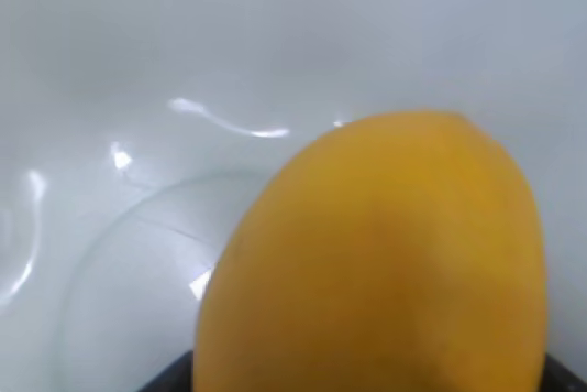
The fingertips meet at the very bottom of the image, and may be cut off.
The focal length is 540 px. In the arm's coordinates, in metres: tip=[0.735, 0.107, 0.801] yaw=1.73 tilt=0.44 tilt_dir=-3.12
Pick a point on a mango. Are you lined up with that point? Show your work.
Mango: pixel (373, 306)
Where the gripper would land: (361, 386)
Offset right in the image: about -0.001 m
Offset up in the image: about 0.019 m
Image right, in the arm's axes = (cos(yaw), sin(yaw)) = (cos(1.73), sin(1.73)) = (-0.159, 0.987)
Image up, in the arm's axes = (-sin(yaw), cos(yaw)) = (-0.987, -0.159)
Move = offset right * image right + offset up * image up = -0.001 * (-0.159, 0.987) + 0.019 * (-0.987, -0.159) = (-0.019, -0.004) m
New position = tip + move = (0.735, 0.107) + (-0.019, -0.004) = (0.716, 0.103) m
Distance to move = sqrt((-0.019)^2 + (-0.004)^2) = 0.019 m
Lined up (within 0.02 m)? 0.019 < 0.02, so yes
